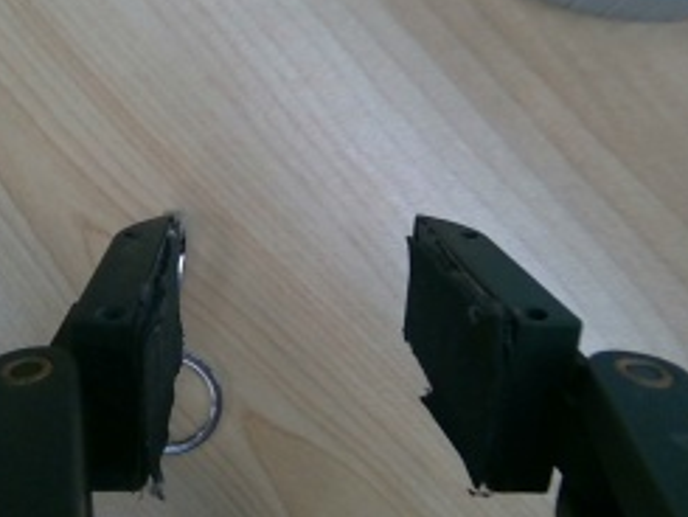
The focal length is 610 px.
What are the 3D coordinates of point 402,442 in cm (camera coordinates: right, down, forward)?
(1.6, 5.2, 18.1)

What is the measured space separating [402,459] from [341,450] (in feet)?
0.058

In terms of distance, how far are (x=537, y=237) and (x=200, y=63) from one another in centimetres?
11.2

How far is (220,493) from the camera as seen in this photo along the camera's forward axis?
172 mm

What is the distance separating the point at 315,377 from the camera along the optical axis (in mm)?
177

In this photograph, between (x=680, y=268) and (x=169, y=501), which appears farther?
(x=680, y=268)

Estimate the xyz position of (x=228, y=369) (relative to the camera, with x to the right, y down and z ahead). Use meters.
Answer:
(-0.033, 0.032, 0.173)

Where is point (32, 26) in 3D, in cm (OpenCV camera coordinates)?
(-9.3, -6.9, 16.7)

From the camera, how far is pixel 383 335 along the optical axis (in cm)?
18.1

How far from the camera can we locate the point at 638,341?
19.4 centimetres

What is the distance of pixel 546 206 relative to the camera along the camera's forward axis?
19.1cm

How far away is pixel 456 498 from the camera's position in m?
0.183

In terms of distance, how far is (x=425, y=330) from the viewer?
10.0 cm

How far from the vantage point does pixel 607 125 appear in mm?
195

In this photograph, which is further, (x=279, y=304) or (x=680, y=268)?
(x=680, y=268)

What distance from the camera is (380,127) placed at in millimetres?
183

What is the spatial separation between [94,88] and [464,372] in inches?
5.44

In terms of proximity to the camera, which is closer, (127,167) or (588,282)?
(127,167)

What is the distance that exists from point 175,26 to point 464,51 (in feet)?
0.286

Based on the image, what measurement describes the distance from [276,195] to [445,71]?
0.063 metres

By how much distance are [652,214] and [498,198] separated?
0.151ft
